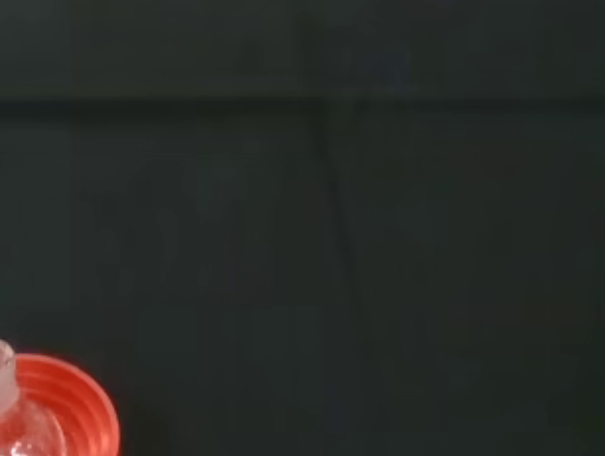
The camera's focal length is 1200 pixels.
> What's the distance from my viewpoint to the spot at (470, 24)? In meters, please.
About 0.841 meters from the camera.
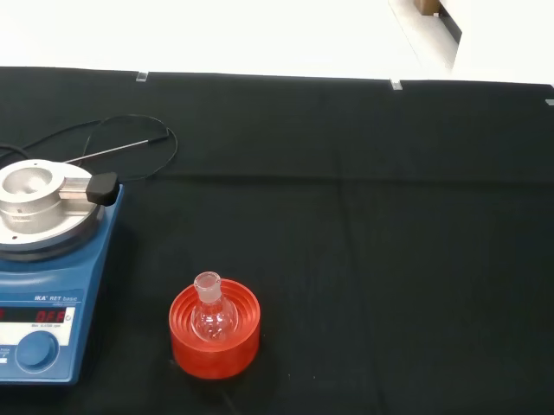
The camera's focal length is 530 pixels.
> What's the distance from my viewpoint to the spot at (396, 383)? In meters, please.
About 0.553 meters from the camera.
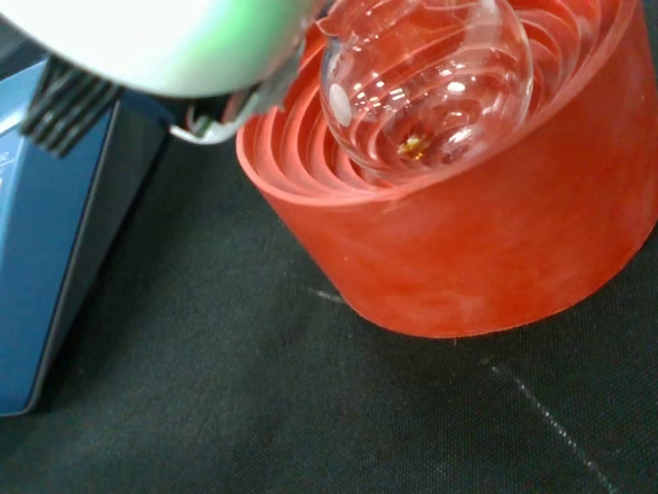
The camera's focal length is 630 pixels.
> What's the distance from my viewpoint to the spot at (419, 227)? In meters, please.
About 0.119 meters from the camera.
